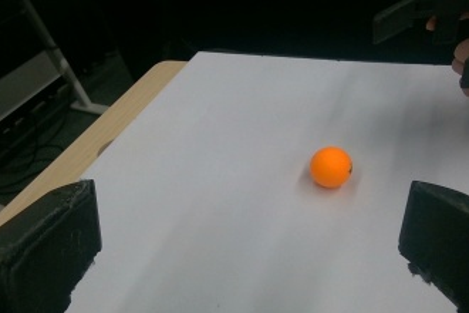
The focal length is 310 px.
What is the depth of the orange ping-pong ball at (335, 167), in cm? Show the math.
Real size ≈ 3.8 cm
Opposite edges: (310, 167), (351, 167)
Apparent size = 351 - 310 = 41 px
Distance = focal length × real size / apparent size = 310 × 3.8 / 41 = 28.7 cm
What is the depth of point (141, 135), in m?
0.438
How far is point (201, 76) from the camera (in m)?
0.514
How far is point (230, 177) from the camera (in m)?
0.353
